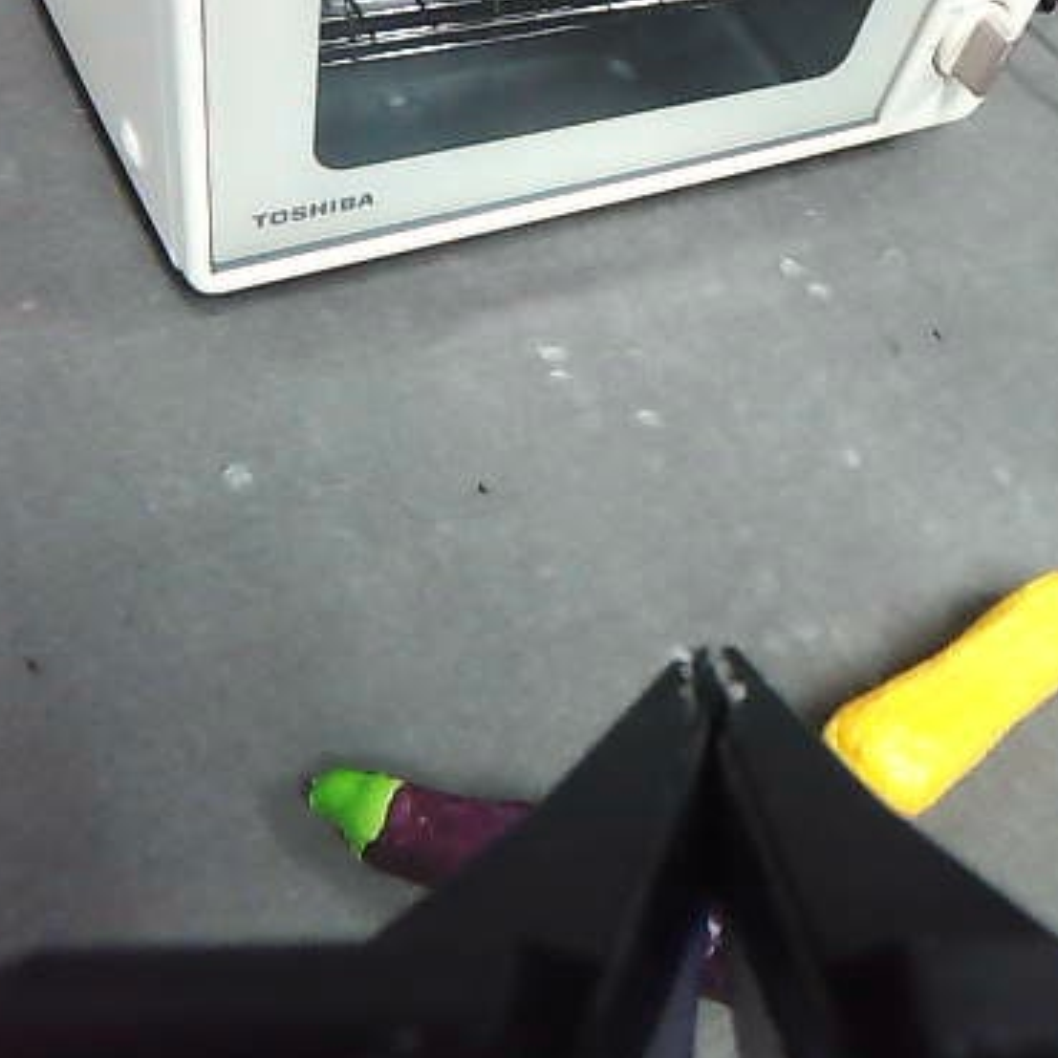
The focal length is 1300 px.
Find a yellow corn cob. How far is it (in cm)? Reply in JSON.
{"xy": [913, 735], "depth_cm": 40.2}
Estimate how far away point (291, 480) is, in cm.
43.6
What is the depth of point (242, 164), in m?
0.400
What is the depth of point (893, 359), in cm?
54.7
